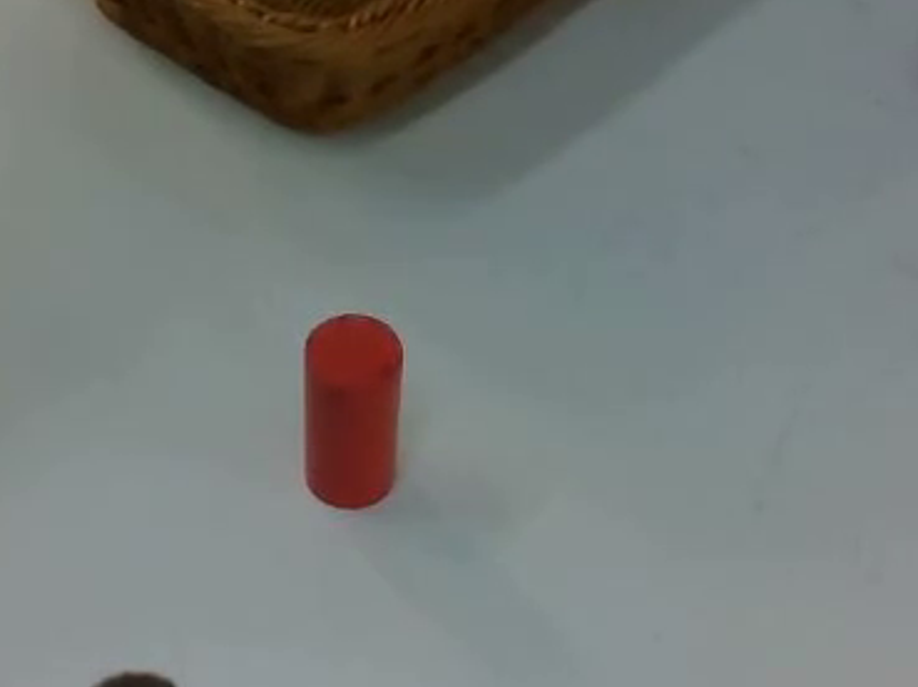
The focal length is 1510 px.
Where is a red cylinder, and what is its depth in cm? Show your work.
Pixel: (352, 352)
Edges: (307, 411), (399, 411)
Size in the image = 399 − 307 = 92 px
True size ≈ 2.7 cm
Depth = focal length × true size ÷ size in the image = 1510 × 2.7 ÷ 92 = 44.3 cm
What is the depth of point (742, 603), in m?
0.45
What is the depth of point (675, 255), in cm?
54.7
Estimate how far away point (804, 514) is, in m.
0.47
